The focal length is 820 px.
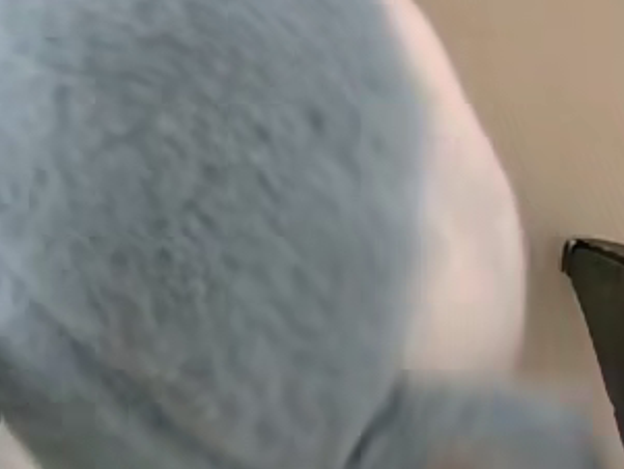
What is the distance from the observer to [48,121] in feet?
0.217

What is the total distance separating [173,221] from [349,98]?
1.9 centimetres

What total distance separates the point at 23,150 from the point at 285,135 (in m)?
0.022

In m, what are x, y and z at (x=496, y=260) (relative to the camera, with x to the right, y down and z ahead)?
(0.021, 0.003, 0.095)

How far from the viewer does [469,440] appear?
8.7 centimetres

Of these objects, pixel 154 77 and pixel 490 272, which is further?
pixel 490 272

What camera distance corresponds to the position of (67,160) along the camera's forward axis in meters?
0.066

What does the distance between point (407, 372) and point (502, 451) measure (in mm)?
20

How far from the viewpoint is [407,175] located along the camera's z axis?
7.4cm

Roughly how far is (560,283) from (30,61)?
7.4cm

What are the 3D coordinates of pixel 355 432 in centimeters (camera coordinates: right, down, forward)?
(0.4, 1.7, 7.3)

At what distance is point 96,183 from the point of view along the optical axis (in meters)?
0.066

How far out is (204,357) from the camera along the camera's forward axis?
0.220 feet

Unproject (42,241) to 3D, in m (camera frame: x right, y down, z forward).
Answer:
(-0.023, 0.001, 0.067)

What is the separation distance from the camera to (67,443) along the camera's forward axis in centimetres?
7.2

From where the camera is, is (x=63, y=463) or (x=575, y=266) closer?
(x=63, y=463)

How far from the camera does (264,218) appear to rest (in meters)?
0.067

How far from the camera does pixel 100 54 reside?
6.6cm

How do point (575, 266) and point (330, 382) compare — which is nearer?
point (330, 382)

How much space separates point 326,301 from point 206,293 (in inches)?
0.40
